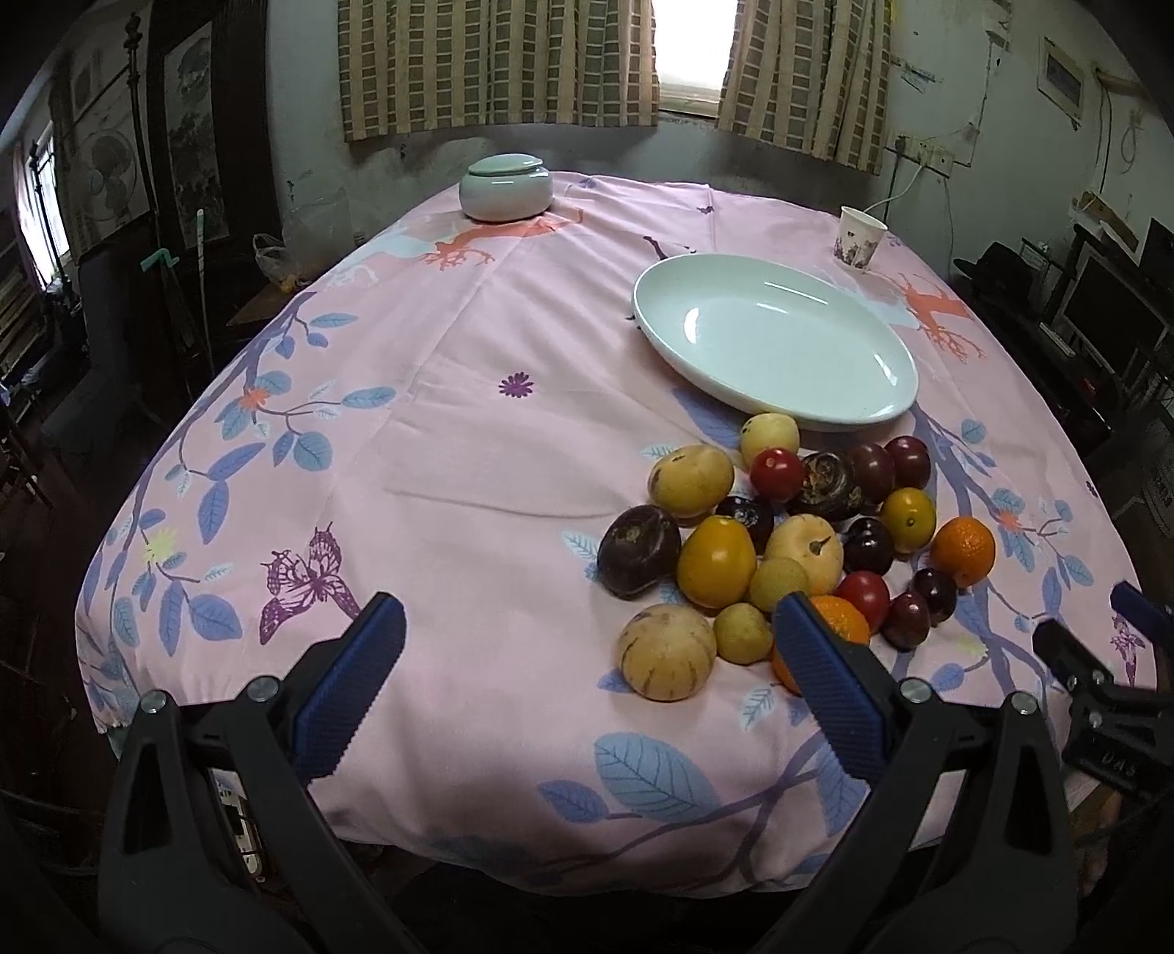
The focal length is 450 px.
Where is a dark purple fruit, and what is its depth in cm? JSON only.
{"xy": [642, 544], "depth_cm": 20.1}
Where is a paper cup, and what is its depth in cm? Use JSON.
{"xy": [862, 233], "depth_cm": 46.7}
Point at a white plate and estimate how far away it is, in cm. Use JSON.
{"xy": [764, 336], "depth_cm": 36.7}
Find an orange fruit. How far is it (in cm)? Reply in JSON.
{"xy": [907, 514], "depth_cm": 20.5}
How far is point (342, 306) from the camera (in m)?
0.384
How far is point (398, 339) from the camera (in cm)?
35.2
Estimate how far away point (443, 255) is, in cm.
48.0
